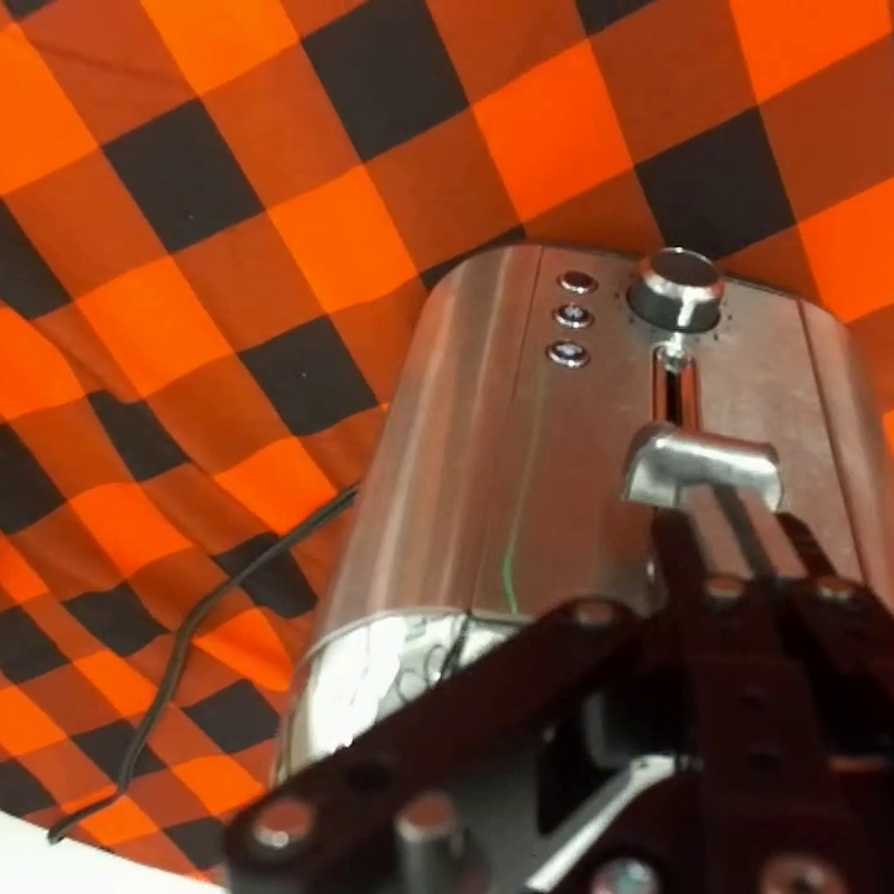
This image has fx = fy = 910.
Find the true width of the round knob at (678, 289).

Approximately 2.4 centimetres.

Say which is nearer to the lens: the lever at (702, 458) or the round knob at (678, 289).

Closer: the lever

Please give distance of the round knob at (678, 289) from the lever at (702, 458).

About 8.5 centimetres apart.

